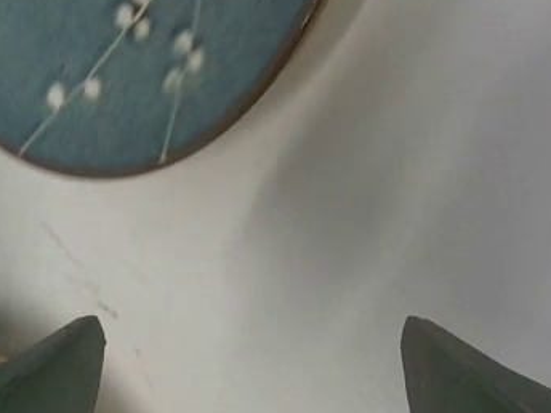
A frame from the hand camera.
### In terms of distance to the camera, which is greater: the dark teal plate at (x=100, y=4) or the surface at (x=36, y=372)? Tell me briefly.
Looks like the dark teal plate at (x=100, y=4).

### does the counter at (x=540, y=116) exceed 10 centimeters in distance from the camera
Yes.

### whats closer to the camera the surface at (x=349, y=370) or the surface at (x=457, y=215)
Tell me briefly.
The surface at (x=457, y=215), by the look of it.

